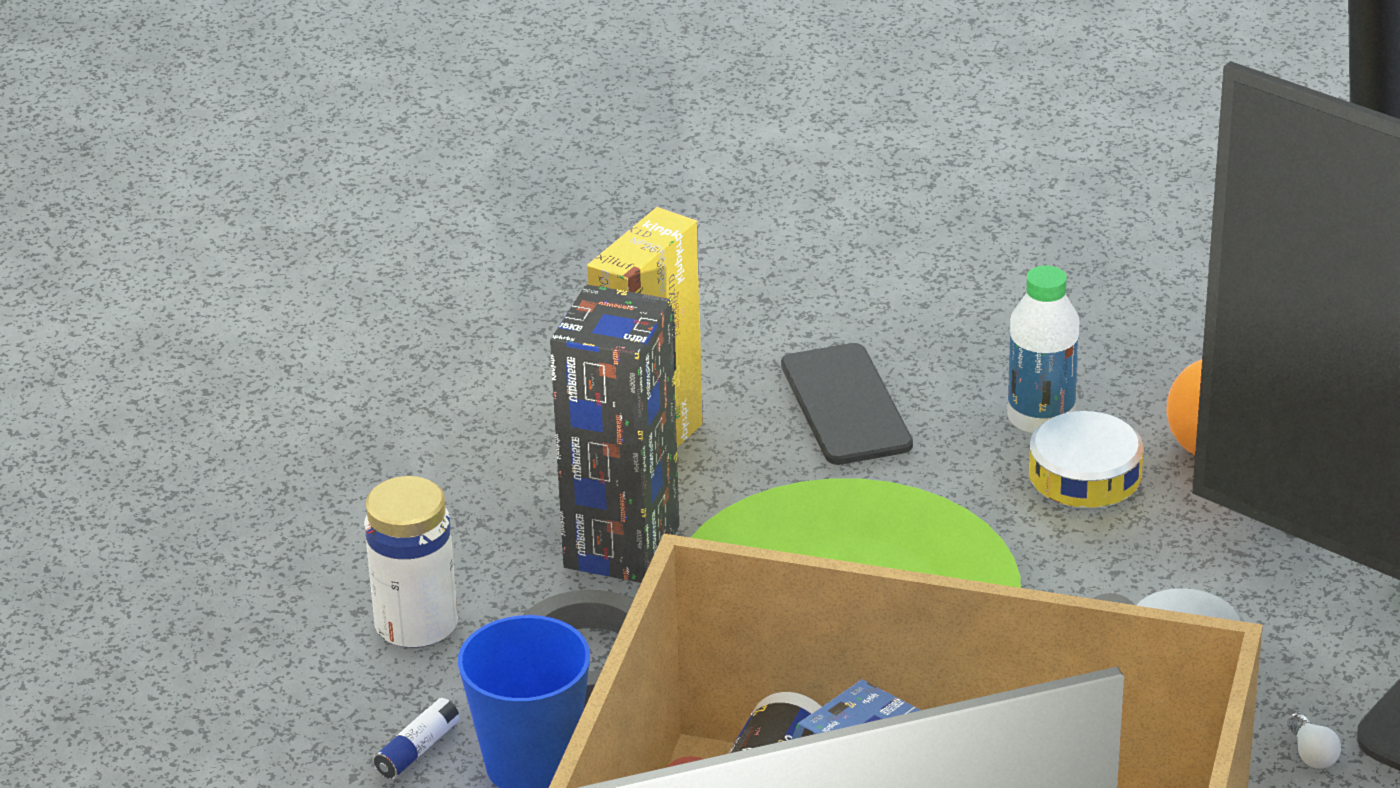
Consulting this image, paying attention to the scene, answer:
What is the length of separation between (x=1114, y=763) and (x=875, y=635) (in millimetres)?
563

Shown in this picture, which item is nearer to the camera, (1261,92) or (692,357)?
(1261,92)

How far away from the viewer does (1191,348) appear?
2.819 m

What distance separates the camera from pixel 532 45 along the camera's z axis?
3.228m

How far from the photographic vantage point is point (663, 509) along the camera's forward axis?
2601mm

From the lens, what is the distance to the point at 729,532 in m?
2.621

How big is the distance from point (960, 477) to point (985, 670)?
36.1 cm

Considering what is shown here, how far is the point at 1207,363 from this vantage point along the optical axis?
2451mm

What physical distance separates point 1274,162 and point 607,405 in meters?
0.504

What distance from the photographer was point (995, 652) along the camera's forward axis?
2.338 metres

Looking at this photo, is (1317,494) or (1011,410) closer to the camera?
(1317,494)

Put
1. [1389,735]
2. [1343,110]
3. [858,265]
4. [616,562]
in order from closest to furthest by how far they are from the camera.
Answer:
[1343,110] → [1389,735] → [616,562] → [858,265]

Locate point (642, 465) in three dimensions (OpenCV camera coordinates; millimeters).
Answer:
(-41, 51, 2530)

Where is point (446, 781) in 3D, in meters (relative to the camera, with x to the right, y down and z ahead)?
(-0.174, 0.265, 2.428)

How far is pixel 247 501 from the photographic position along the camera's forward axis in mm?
2687

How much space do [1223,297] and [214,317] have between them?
0.889 meters

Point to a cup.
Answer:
(524, 695)

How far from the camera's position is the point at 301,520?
2.667 metres

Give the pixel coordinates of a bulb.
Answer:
(1314,742)
